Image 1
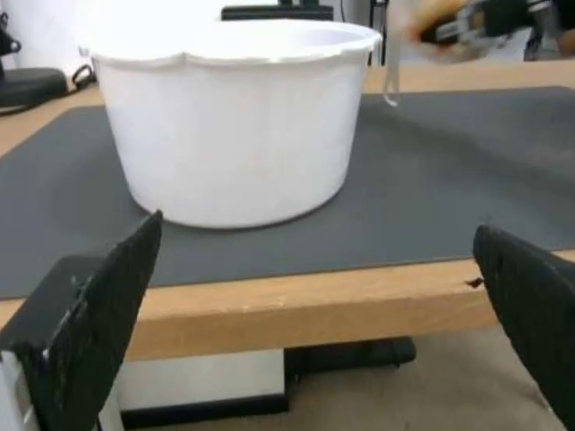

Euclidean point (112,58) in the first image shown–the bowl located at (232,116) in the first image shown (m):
0.077
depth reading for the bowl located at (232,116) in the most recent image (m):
0.243
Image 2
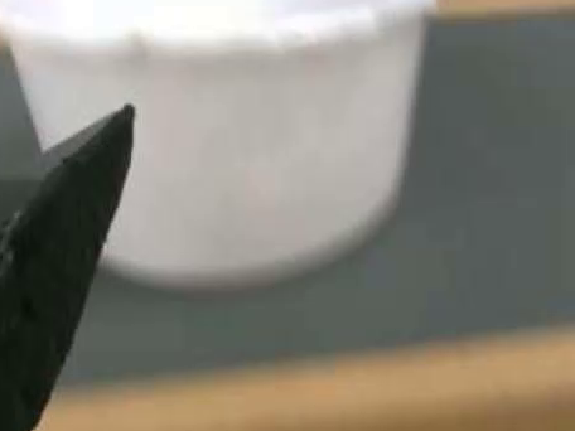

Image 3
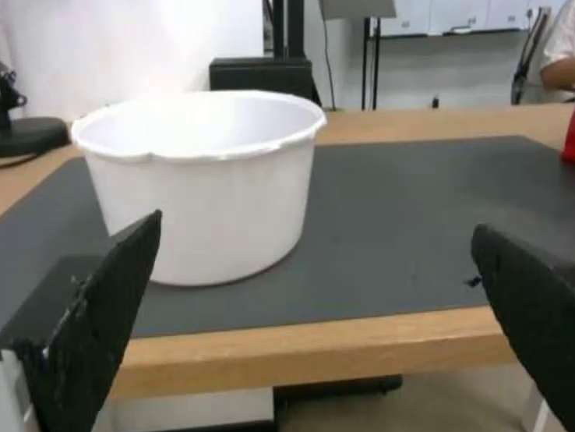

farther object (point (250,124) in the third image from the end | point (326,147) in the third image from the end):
point (326,147) in the third image from the end
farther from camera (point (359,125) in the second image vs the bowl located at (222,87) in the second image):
point (359,125) in the second image
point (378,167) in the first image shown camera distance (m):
0.377
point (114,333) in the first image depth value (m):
0.097
